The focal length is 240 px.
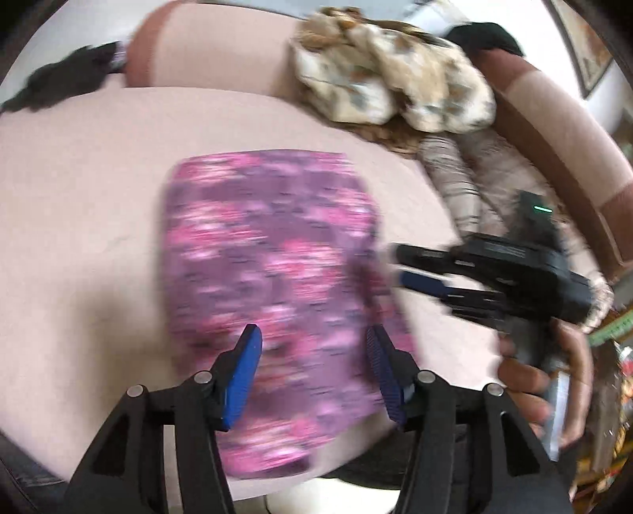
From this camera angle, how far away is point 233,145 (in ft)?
1.060

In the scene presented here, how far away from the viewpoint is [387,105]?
427 mm

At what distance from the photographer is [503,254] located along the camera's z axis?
0.384 feet

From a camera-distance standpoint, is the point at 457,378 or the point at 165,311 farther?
the point at 457,378

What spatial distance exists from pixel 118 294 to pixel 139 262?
0.041m

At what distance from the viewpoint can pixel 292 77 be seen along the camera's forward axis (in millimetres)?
446

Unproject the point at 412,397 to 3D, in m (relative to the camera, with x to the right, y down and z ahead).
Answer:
(0.032, 0.044, 0.066)

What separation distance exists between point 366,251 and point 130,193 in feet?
0.950

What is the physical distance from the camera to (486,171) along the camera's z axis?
1.506ft

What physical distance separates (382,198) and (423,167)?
255 millimetres

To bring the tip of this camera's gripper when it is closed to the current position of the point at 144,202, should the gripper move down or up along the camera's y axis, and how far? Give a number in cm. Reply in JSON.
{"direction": "up", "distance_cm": 10.8}

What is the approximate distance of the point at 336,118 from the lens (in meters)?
0.438

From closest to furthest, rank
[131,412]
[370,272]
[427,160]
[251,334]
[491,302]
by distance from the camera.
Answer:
[131,412] → [251,334] → [491,302] → [370,272] → [427,160]

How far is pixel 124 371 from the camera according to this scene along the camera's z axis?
147 millimetres

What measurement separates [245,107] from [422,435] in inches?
20.66

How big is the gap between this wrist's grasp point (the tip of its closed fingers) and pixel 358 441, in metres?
0.162

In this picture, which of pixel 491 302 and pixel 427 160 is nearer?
pixel 491 302

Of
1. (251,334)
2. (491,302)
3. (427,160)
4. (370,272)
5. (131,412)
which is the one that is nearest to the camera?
(131,412)

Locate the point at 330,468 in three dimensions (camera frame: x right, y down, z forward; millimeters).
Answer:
(16, 196, 170)

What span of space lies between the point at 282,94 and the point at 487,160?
53.9 centimetres

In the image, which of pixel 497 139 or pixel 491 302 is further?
pixel 497 139

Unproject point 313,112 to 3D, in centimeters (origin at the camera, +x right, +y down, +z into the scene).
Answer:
(-0.1, -34.2, 47.0)

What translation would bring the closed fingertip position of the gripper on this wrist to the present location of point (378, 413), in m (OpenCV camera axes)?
(0.067, 0.122, 0.081)

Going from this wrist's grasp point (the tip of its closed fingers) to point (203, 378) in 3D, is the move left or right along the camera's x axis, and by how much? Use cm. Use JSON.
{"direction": "left", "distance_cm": 3.9}

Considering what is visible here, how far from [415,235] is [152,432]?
402mm

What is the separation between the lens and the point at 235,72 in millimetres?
399

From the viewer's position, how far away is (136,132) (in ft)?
0.889
